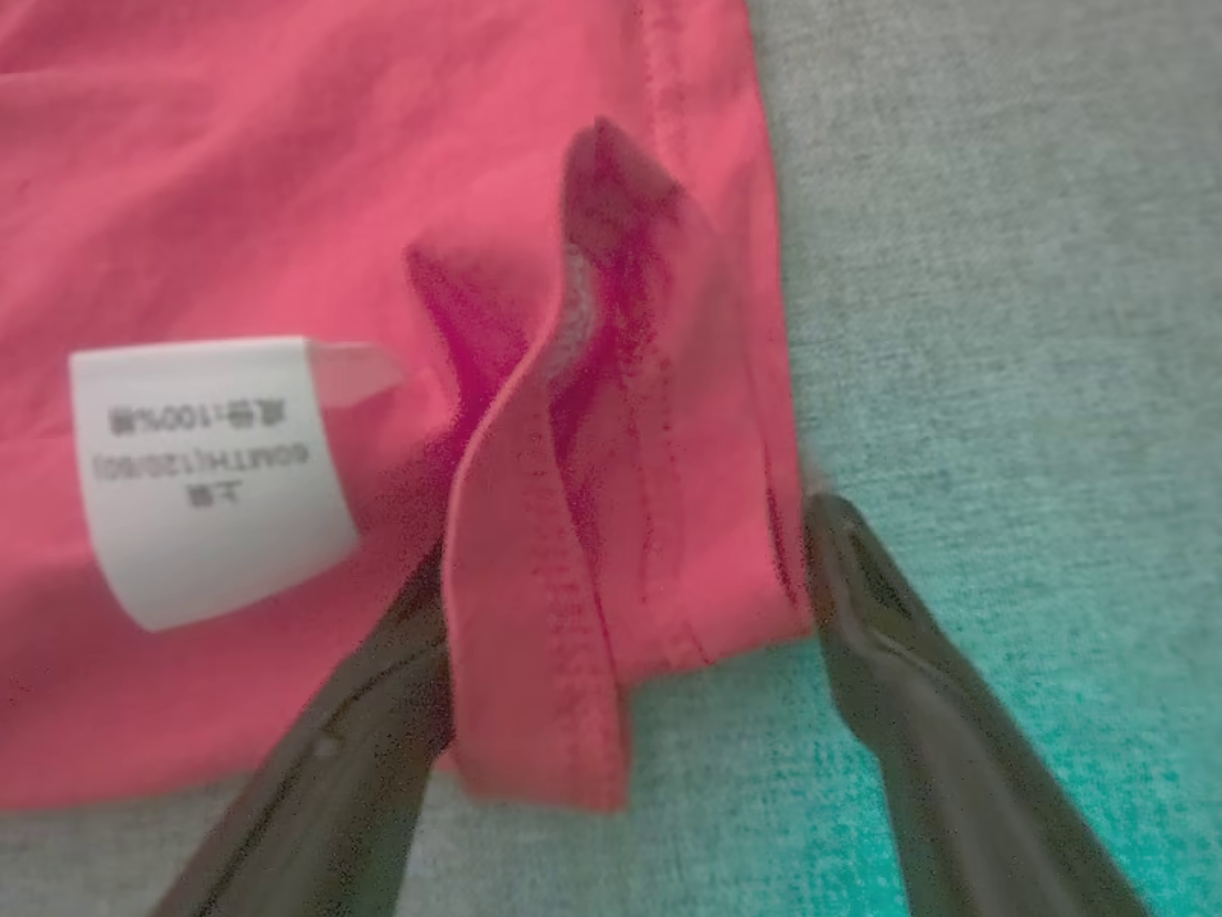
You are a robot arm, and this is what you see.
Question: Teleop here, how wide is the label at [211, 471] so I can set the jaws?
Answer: A grasp on the label at [211, 471] requires a jaw opening of about 2.5 cm.

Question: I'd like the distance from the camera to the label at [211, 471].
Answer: Measured from the camera, the label at [211, 471] is 7.8 cm away.

